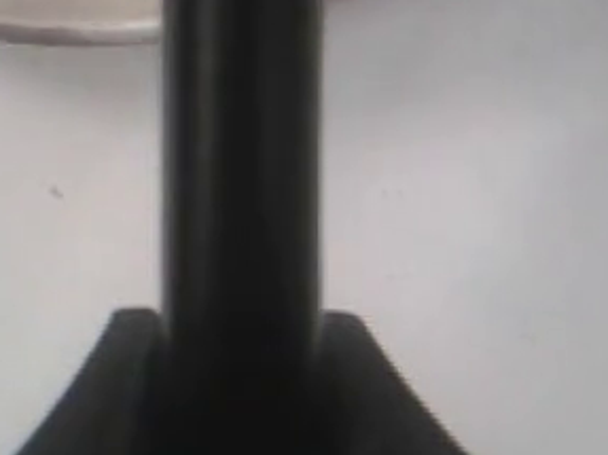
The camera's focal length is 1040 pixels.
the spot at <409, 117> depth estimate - 7 in.
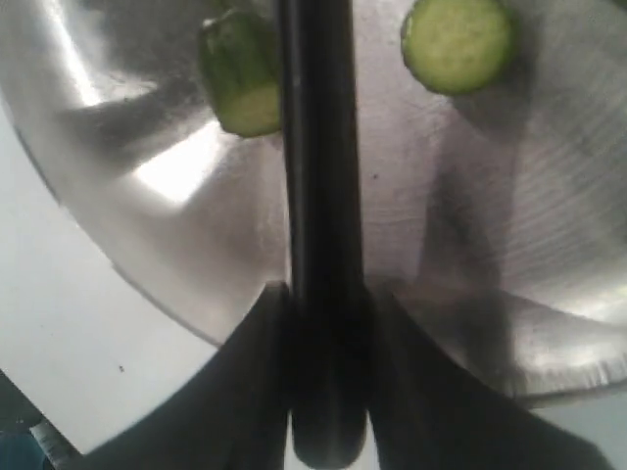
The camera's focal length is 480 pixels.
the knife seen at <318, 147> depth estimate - 4 in.
